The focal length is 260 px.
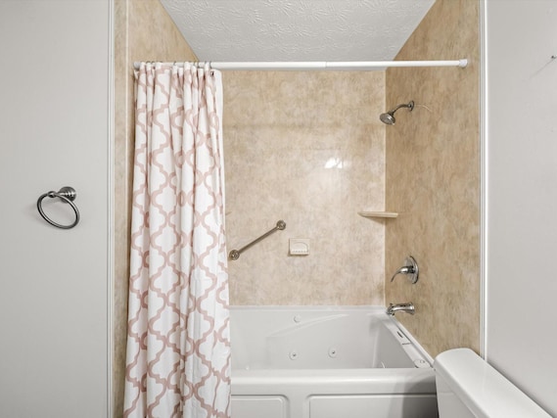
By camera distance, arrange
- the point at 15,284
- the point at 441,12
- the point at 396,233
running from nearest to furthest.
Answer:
1. the point at 15,284
2. the point at 441,12
3. the point at 396,233

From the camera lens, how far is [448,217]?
110cm

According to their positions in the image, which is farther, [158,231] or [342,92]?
[342,92]

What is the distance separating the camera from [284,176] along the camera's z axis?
6.18 ft

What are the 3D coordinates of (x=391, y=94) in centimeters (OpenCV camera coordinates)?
(77, -78, 177)

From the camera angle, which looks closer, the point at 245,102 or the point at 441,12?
the point at 441,12

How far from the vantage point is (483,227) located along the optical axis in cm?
89

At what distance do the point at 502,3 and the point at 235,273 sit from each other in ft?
6.12

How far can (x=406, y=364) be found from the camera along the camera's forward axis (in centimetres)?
130

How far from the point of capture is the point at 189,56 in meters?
1.65

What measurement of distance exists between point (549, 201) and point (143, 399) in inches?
57.6

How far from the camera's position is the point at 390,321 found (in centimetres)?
169

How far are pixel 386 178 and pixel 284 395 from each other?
4.81 feet

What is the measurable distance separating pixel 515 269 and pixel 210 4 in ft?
5.38

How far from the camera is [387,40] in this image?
60.4 inches

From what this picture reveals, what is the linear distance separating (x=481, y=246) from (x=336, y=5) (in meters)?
1.24

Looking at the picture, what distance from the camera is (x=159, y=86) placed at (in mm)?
1010

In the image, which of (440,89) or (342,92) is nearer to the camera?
(440,89)

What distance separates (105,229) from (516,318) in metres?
1.37

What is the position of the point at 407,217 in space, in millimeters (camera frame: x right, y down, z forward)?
(753, 51, 1505)

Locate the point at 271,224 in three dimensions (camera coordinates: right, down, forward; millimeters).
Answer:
(-46, 112, 1889)

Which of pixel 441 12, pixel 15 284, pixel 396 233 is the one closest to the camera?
pixel 15 284

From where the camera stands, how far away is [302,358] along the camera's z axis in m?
1.79
